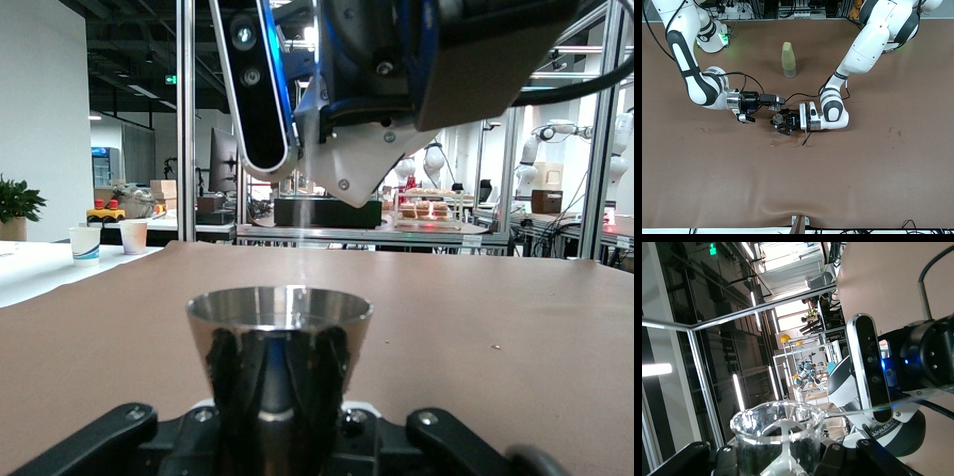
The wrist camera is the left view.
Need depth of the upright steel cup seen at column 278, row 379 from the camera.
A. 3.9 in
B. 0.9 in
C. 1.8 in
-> A. 3.9 in
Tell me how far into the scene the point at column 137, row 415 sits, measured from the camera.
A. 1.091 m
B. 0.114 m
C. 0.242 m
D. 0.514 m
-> B. 0.114 m
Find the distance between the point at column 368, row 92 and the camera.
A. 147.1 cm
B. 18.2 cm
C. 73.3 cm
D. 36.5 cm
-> B. 18.2 cm
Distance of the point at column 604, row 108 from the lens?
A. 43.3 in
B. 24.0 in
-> A. 43.3 in
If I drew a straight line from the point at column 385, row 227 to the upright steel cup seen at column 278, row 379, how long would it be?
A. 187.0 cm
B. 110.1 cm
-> A. 187.0 cm
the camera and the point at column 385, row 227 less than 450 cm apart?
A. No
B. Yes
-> B. Yes
